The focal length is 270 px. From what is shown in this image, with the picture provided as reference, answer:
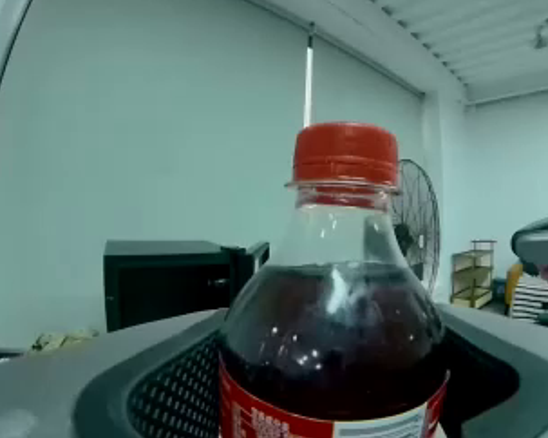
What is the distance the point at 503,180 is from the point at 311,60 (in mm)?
2802

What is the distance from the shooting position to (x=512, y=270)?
2438 mm

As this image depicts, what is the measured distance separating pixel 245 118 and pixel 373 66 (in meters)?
1.42

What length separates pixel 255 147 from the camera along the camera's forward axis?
1.52m

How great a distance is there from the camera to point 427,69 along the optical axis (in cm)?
218.1

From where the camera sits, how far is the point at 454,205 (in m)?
2.66

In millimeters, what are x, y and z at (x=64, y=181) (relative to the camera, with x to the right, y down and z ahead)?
(-889, -127, 1036)

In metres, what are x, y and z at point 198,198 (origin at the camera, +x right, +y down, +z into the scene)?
(-0.381, -0.099, 1.367)

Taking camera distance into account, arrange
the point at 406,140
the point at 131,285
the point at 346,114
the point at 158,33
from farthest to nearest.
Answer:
the point at 406,140 > the point at 346,114 > the point at 158,33 > the point at 131,285

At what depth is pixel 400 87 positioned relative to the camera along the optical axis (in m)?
2.31

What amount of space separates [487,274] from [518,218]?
788 mm

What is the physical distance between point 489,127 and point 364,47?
86.23 inches

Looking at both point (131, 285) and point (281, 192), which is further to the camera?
point (281, 192)

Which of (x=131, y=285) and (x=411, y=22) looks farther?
(x=411, y=22)

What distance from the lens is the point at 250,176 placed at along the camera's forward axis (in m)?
1.52

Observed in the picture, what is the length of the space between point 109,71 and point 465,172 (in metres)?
3.61

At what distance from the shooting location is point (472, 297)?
8.423ft

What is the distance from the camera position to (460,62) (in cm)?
223.1

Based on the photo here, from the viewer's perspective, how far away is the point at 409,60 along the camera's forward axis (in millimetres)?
2040

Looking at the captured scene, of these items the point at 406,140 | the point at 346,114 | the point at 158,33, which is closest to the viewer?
the point at 158,33

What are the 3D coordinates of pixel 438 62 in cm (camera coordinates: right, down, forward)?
(174.1, -166.2, 228.3)

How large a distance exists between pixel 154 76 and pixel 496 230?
147.56 inches
